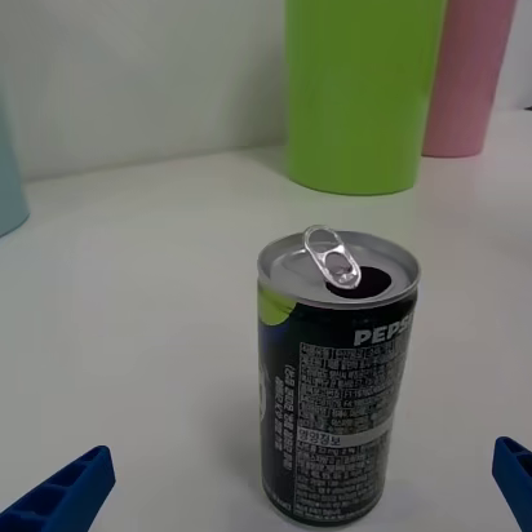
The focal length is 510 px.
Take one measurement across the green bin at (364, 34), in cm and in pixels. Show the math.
Physical span ≈ 14.5 cm
Edge pixels: (287, 59), (434, 65)
Span in pixels = √((434 − 287)² + (65 − 59)²) = 147 px
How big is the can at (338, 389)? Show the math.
Physical span ≈ 11.2 cm
Edge pixels: (338, 231), (338, 524)
Span in pixels = 524 − 231 = 293 px
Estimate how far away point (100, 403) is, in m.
0.256
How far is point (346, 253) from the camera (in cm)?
17.2
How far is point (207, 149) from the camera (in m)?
0.643
